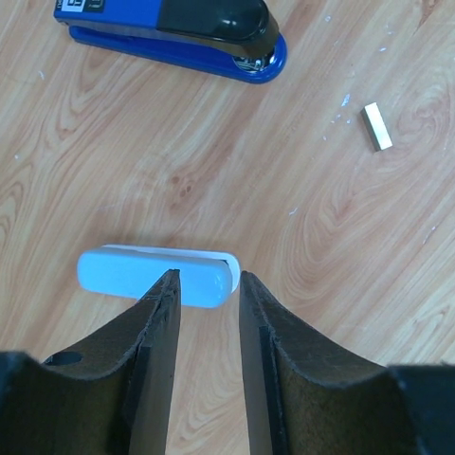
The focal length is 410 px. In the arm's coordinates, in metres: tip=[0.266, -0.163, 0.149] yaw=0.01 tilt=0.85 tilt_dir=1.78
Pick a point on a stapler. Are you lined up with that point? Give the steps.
Stapler: pixel (217, 37)
Where the gripper would land if lowered straight down: (254, 244)
Error right in the image ≈ -0.014 m
Error up in the image ≈ 0.117 m
Image right, in the arm's axes = (cos(yaw), sin(yaw)) = (cos(0.01), sin(0.01)) = (1.000, 0.010)
Image up, in the arm's axes = (-sin(yaw), cos(yaw)) = (-0.010, 1.000)
Move = error right × image right + error up × image up = -0.014 × (1.000, 0.010) + 0.117 × (-0.010, 1.000) = (-0.015, 0.117) m
Target = tip + move = (0.266, -0.163) + (-0.015, 0.117) = (0.251, -0.046) m
Length of the move = √((-0.015)² + 0.117²) = 0.118 m
Lined up (within 0.02 m)? 0.118 ≥ 0.02, so no
